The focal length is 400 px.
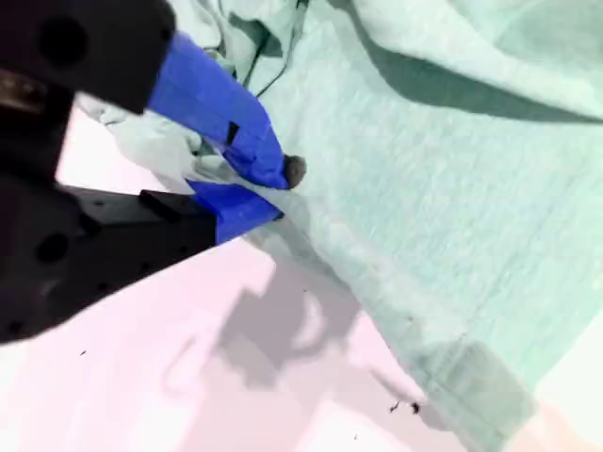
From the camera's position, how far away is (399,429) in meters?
0.120

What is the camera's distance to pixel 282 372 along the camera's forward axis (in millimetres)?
144

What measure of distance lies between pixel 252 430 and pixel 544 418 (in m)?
0.095

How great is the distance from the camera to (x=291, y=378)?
0.466ft

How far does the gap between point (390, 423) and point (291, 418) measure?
0.118ft

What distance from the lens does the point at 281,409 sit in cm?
14.2

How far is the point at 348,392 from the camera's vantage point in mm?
131

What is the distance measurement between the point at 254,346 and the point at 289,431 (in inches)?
1.30

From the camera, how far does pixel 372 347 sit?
0.129 m

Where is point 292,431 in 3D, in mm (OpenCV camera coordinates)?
(-10, 79, 138)

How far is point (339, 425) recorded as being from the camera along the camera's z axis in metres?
0.130

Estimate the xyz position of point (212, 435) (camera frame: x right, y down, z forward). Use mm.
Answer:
(-41, 89, 154)

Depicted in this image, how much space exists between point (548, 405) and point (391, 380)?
0.134 ft

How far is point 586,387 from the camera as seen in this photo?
0.332 feet

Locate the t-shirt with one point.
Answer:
(443, 188)
